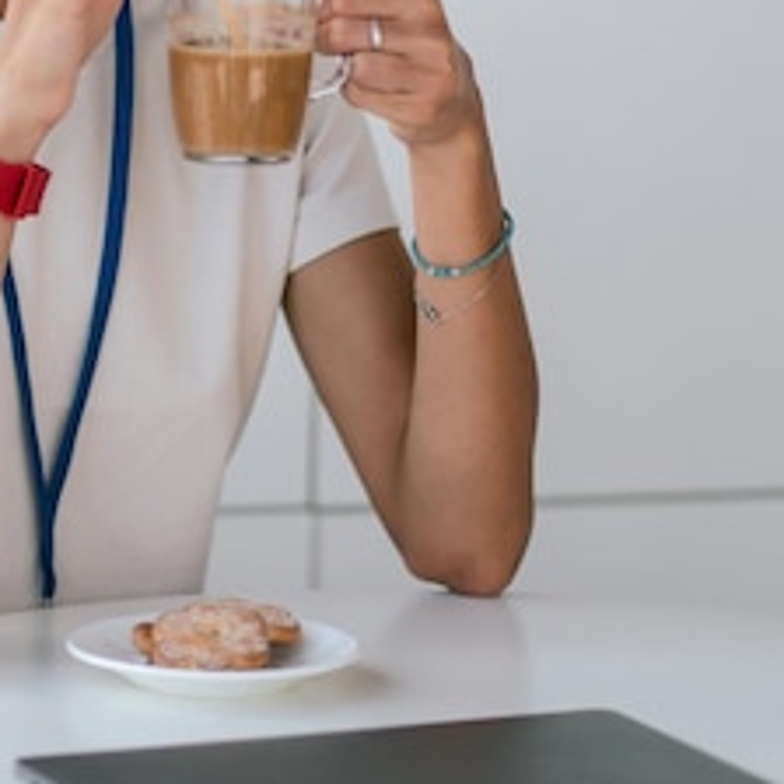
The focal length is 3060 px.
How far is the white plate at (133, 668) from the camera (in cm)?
174.3
